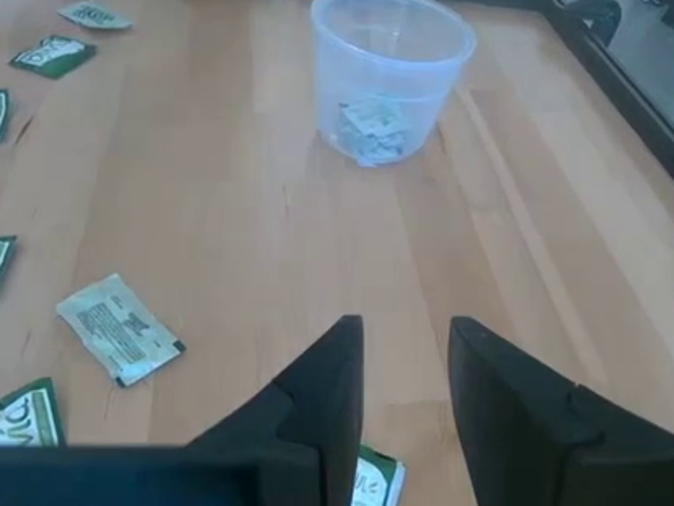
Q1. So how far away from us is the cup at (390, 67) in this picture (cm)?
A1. 30.7

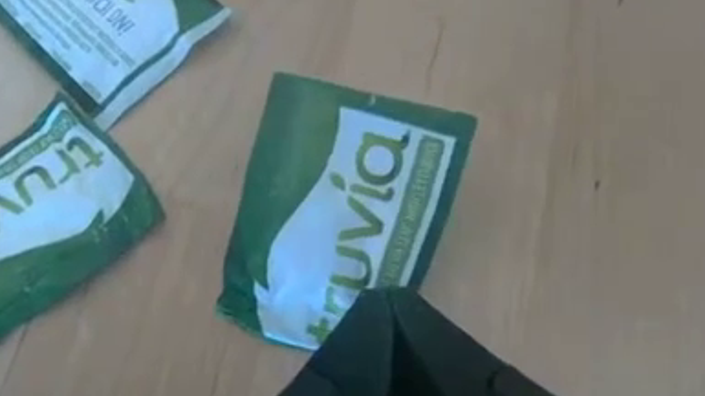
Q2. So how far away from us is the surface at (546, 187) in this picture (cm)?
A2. 12.2

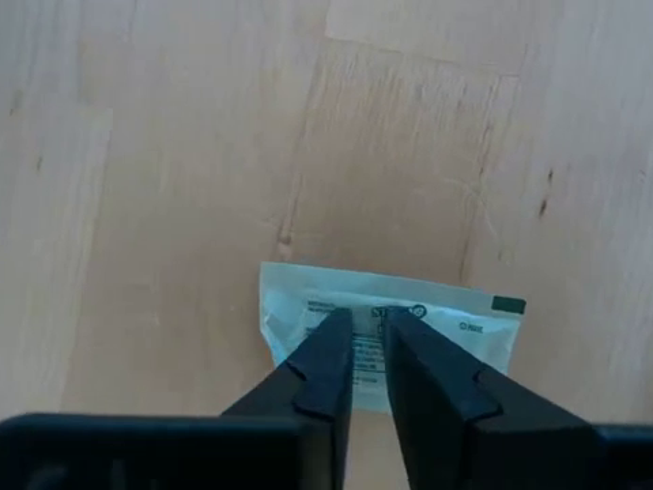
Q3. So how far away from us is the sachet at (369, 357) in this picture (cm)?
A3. 9.8

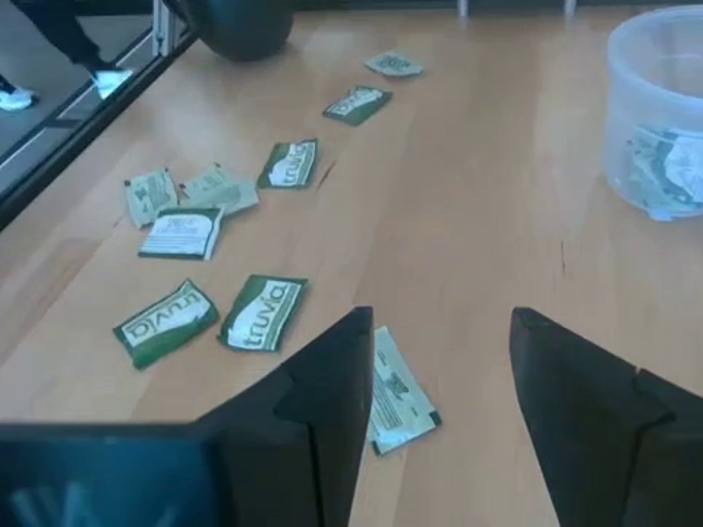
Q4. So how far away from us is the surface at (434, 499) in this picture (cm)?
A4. 19.5

